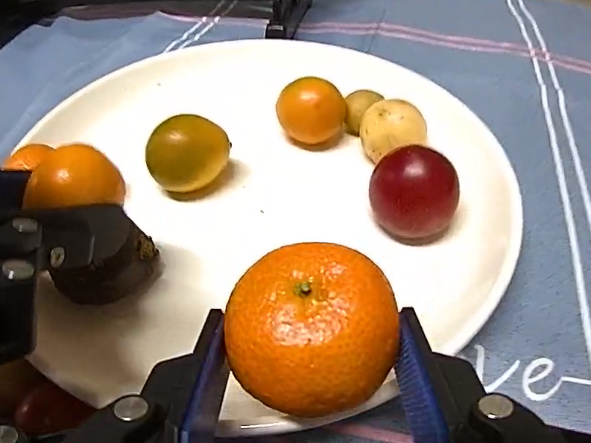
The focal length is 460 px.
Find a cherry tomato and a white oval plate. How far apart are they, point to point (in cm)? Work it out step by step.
Cherry tomato: pixel (414, 180), depth: about 19.0 cm
White oval plate: pixel (282, 193), depth: about 23.1 cm
Offset in the image plane: about 5.9 cm
Depth offset = 23.1 - 19.0 = 4.1 cm
Total distance = sqrt(offset in the image plane^2 + depth offset^2) = sqrt(5.9^2 + 4.1^2) = 7.2 cm
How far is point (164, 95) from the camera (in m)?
0.283
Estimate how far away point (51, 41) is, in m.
0.391
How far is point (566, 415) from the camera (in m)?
0.140
